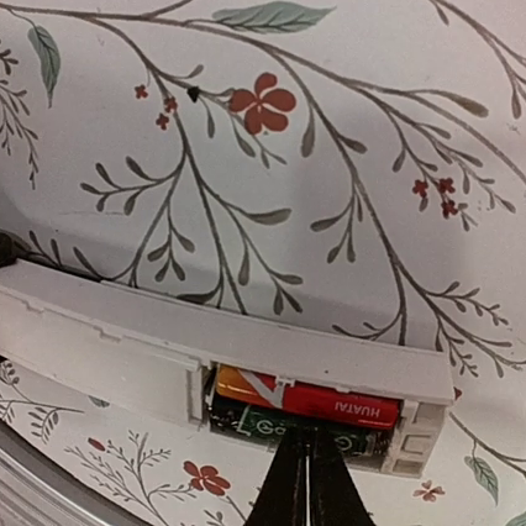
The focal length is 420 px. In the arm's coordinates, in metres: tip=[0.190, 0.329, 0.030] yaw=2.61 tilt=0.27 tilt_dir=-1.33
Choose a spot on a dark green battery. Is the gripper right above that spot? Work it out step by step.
Dark green battery: at (233, 417)
Where the gripper would land: (320, 389)
Gap right in the picture ~ -0.018 m
Gap up in the picture ~ 0.005 m (measured in the arm's xy plane; from this camera angle, the point appears below the landing spot)
Picture right, in the arm's axes = (cos(yaw), sin(yaw)) = (cos(2.61), sin(2.61)) = (-0.862, 0.507)
Picture up, in the arm's axes = (-sin(yaw), cos(yaw)) = (-0.507, -0.862)
Move = gap right * picture right + gap up * picture up = -0.018 * (-0.862, 0.507) + 0.005 * (-0.507, -0.862) = (0.013, -0.013) m
Target = tip + move = (0.190, 0.329) + (0.013, -0.013) = (0.203, 0.316) m
Distance to move = sqrt(0.013**2 + (-0.013)**2) = 0.018 m
Lined up (within 0.02 m)? 0.018 < 0.02, so yes
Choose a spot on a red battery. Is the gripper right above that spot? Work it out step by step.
Red battery: at (256, 389)
Where the gripper would land: (320, 389)
Gap right in the picture ~ -0.011 m
Gap up in the picture ~ 0.015 m
Picture right, in the arm's axes = (cos(yaw), sin(yaw)) = (cos(2.61), sin(2.61)) = (-0.862, 0.507)
Picture up, in the arm's axes = (-sin(yaw), cos(yaw)) = (-0.507, -0.862)
Move = gap right * picture right + gap up * picture up = -0.011 * (-0.862, 0.507) + 0.015 * (-0.507, -0.862) = (0.002, -0.019) m
Target = tip + move = (0.190, 0.329) + (0.002, -0.019) = (0.192, 0.310) m
Distance to move = sqrt(0.002**2 + (-0.019)**2) = 0.019 m
Lined up (within 0.02 m)? 0.019 < 0.02, so yes
